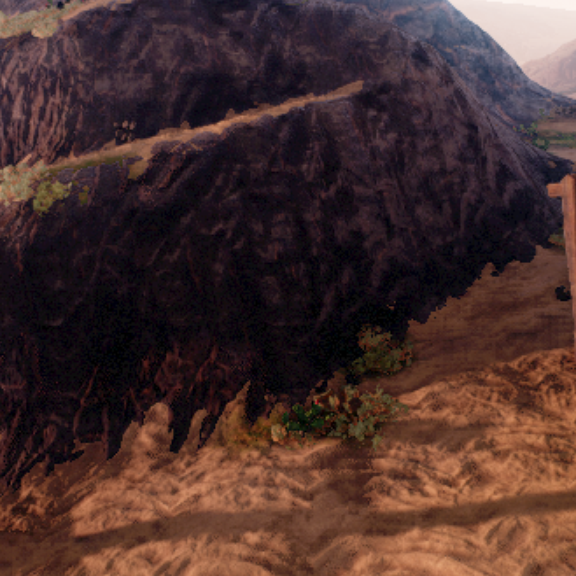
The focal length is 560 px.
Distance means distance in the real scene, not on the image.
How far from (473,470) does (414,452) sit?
66 cm

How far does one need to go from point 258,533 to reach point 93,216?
5457 millimetres

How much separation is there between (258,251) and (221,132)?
257 centimetres

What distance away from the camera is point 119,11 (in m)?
12.4

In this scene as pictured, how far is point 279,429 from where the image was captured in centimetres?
653

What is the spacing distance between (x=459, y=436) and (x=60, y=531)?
435 cm

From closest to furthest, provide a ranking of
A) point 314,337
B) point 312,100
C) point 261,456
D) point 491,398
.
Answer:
point 261,456 → point 491,398 → point 314,337 → point 312,100

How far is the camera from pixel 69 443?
22.2 ft

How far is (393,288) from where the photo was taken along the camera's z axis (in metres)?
9.44

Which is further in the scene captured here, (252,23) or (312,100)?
(252,23)

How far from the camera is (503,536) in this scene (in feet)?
15.2

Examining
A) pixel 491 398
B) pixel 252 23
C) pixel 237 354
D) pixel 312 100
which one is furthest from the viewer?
pixel 252 23

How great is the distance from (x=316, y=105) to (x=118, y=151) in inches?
144

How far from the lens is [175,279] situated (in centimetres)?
800

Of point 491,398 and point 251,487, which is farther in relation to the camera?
point 491,398

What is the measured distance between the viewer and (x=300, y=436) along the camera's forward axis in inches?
249

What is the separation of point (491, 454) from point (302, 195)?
5.19m

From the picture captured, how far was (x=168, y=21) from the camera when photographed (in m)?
12.4

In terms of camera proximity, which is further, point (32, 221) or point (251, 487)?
point (32, 221)

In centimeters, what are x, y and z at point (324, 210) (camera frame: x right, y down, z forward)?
(58, -124, 946)

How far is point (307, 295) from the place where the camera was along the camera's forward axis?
8369 mm

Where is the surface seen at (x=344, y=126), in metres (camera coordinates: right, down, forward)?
(0.98, -2.85, 10.42)

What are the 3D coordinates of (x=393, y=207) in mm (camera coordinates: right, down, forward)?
(1883, -1425, 10502)
